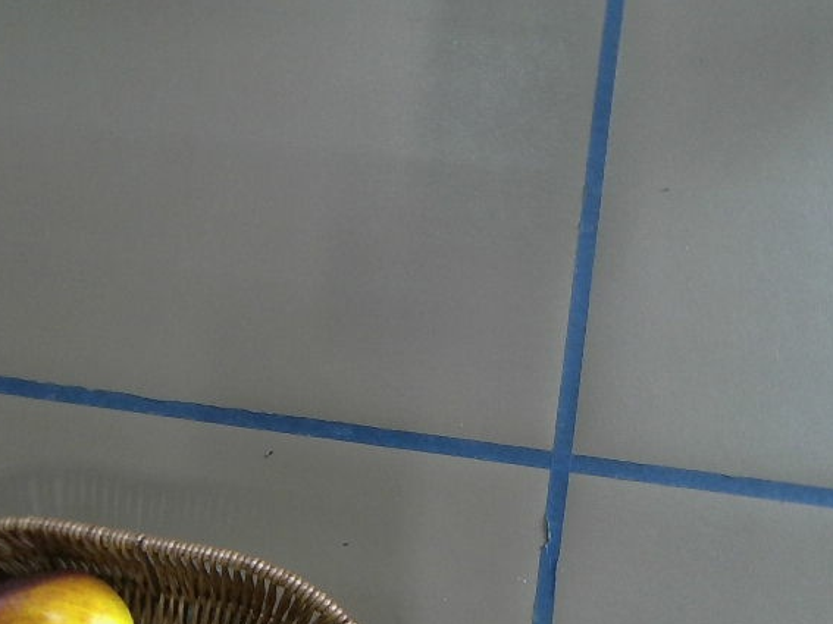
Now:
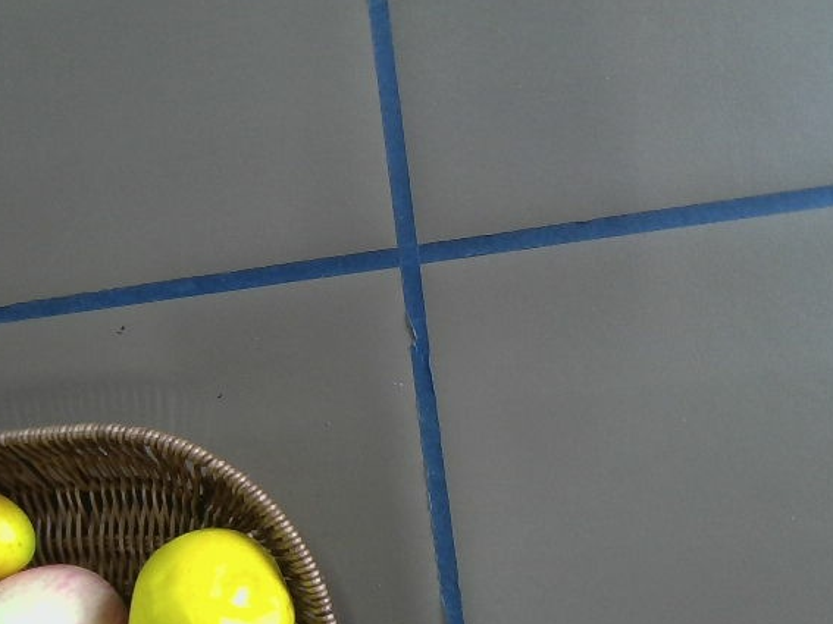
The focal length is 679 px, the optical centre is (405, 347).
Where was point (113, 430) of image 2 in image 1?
[252, 563]
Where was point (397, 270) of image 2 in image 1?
[547, 472]
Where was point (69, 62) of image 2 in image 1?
[292, 197]
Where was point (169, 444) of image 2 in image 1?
[310, 594]
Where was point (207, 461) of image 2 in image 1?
[337, 616]
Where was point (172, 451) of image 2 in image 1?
[310, 601]
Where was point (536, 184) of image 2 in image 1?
[694, 430]
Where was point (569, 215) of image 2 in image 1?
[717, 466]
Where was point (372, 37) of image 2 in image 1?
[575, 258]
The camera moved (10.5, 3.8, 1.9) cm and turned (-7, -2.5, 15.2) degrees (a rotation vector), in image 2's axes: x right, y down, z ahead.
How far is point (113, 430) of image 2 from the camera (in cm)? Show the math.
In image 1: (252, 563)
Lens distortion: small
Corrected for the turn = (252, 563) rotated by (7, 2.5, -15.2) degrees = (336, 501)
Disparity in x = 336 - 113 = 223 px
Pixels from centre = 336 - 405 = -69 px
Depth = (focal length · move right - pixels from centre · move ahead) / disparity = (679 · 10.5 - (-69) · 1.9) / 223 = (7129.5 - (-131.1)) / 223 = 7260.6 / 223 = 32.6 cm
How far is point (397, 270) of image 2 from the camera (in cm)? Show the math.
In image 1: (547, 472)
Lens distortion: small
Corrected for the turn = (547, 472) rotated by (7, 2.5, -15.2) degrees = (593, 344)
Disparity in x = 593 - 397 = 196 px
Pixels from centre = 593 - 405 = 188 px
Depth = (focal length · move right - pixels from centre · move ahead) / disparity = (679 · 10.5 - 188 · 1.9) / 196 = (7129.5 - 357.2) / 196 = 6772.3 / 196 = 34.6 cm
